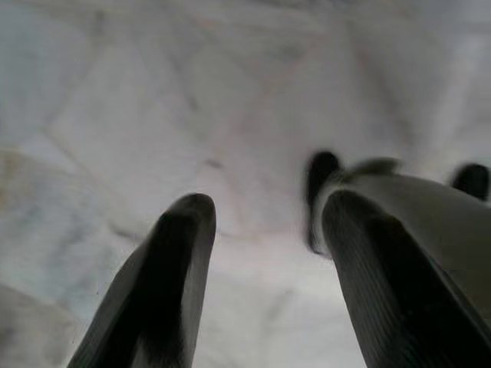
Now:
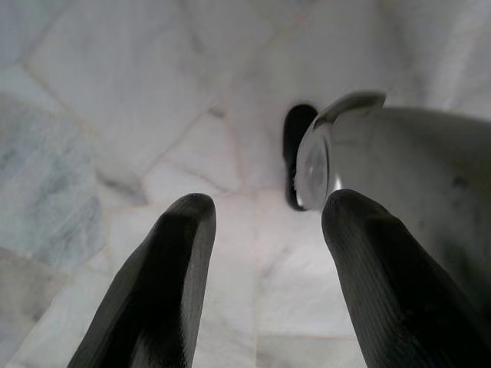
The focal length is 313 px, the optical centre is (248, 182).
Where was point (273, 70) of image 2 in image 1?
[265, 121]
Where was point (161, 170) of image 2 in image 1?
hidden
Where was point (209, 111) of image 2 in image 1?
[207, 163]
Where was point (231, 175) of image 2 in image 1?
[232, 221]
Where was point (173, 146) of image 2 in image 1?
[176, 196]
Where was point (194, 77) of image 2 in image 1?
[193, 133]
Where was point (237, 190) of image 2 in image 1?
[238, 235]
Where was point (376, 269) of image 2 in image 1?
on the gripper
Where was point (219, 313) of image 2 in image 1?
[229, 356]
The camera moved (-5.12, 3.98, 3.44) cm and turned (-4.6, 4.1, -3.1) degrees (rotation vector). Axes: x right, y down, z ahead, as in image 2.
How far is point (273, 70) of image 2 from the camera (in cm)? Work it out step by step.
In image 1: (265, 121)
Lens distortion: small
Without the rotation = (265, 121) rotated by (4.6, -4.1, 3.1) degrees = (247, 95)
Disparity in x = 247 - 273 = -26 px
Pixels from centre = 247 - 248 = -1 px
Depth = (focal length · move right - pixels from centre · move ahead) / disparity = (313 · (-5.12) - (-1) · 3.44) / (-26) = (-1602.56 - (-3.44)) / (-26) = -1599.12 / (-26) = 61.5 cm
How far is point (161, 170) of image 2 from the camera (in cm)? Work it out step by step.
In image 1: hidden, so can't triangulate
Depth by eye ≈ 63.8 cm
